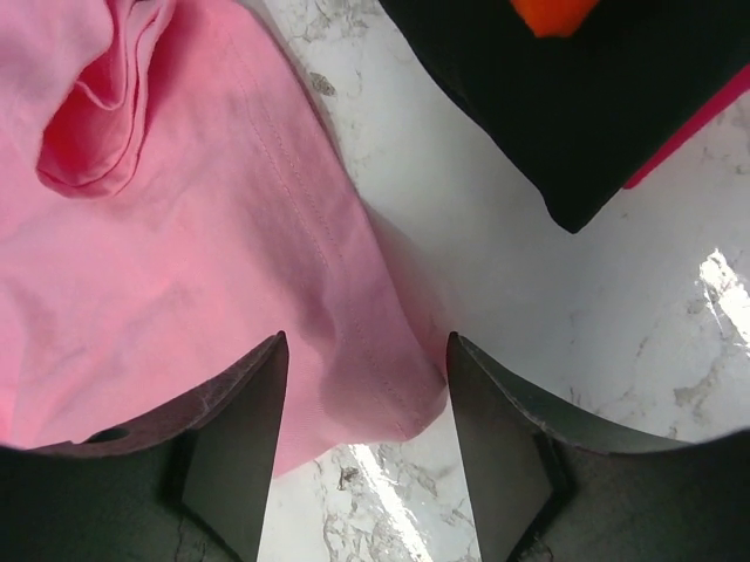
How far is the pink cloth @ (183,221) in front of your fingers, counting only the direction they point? ~69 millimeters
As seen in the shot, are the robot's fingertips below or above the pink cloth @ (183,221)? below
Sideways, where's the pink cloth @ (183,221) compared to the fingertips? 80 millimeters left
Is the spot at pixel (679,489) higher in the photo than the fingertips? no
